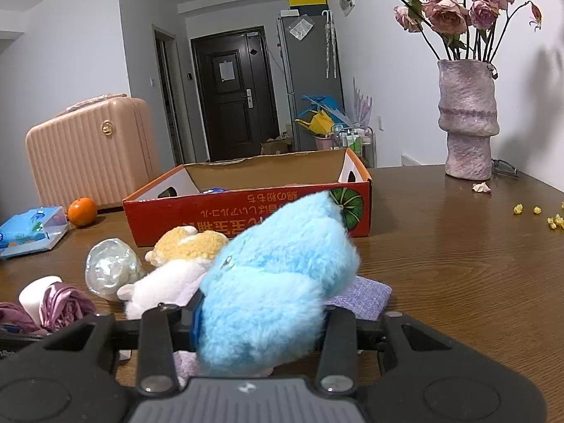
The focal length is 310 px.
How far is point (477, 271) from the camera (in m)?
0.25
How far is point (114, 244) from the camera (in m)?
0.29
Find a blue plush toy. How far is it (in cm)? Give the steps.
Location: (276, 278)
Opposite edges: (195, 345), (352, 243)
Span in pixels = sqrt((352 - 195)^2 + (345 - 243)^2) = 187 px
Physical span: about 6.4 cm
Depth = focal length * physical span / span in pixels = 310 * 6.4 / 187 = 10.6 cm
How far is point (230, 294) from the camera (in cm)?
10.3
